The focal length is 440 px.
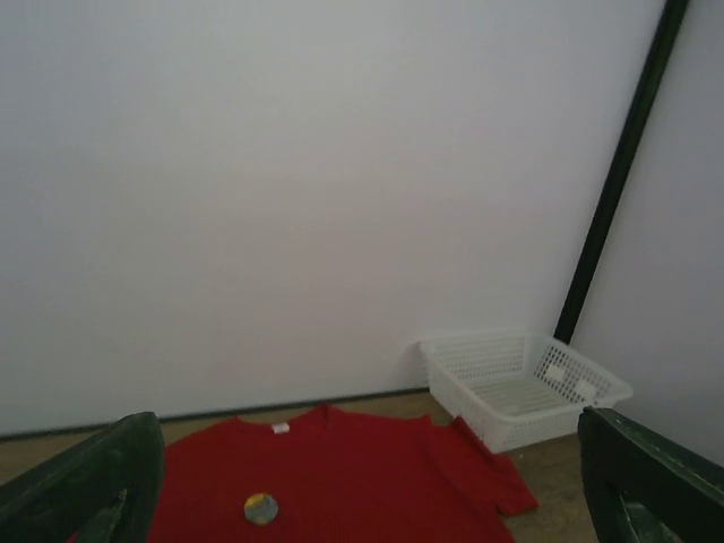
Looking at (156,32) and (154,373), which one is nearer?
(156,32)

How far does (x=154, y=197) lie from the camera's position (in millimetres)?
618

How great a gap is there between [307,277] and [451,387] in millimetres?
323

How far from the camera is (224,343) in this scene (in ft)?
2.443

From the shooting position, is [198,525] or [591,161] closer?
[198,525]

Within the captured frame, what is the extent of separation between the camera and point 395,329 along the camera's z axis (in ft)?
2.882

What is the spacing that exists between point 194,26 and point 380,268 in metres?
0.466

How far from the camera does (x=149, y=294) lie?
66.6 centimetres

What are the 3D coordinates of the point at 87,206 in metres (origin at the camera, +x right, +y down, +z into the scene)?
(-0.375, -0.093, 0.590)

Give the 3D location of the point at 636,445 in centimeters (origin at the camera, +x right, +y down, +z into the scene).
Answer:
(4.5, 2.8, 7.3)

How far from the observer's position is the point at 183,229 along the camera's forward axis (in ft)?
2.132

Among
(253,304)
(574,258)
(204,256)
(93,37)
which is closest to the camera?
(93,37)

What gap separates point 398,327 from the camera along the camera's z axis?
881 millimetres

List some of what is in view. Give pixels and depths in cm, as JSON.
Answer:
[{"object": "shirt", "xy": [339, 476], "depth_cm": 65.1}]

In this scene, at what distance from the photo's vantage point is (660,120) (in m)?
0.877

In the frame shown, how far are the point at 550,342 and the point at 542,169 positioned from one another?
38.9 centimetres

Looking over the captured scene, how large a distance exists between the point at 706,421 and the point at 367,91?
83.8 centimetres

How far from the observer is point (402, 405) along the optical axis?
33.43 inches
